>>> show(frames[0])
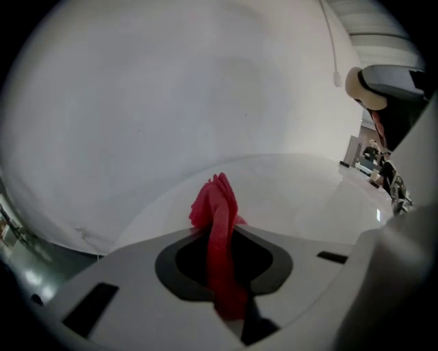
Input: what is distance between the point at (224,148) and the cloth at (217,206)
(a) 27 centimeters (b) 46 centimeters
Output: a
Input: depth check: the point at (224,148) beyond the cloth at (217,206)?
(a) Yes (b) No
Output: a
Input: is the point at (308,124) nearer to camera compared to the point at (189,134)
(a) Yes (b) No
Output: b
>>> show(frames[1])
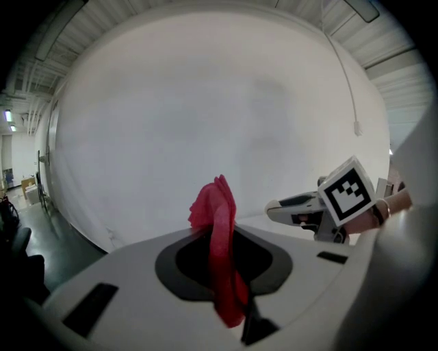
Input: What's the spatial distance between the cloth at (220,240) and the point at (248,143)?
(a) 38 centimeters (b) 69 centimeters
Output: a
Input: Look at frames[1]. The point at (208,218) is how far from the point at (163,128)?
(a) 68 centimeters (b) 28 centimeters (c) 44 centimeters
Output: c
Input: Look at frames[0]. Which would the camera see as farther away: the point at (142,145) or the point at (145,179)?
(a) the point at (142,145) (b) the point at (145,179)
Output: b
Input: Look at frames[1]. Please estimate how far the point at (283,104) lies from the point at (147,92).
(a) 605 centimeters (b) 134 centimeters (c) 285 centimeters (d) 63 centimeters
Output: d
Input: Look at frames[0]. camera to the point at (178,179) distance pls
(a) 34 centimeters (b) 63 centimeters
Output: a
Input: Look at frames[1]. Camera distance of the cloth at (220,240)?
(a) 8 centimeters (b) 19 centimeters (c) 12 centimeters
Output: a
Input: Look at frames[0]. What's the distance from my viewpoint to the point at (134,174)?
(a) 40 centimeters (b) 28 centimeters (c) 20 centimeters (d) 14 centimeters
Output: b
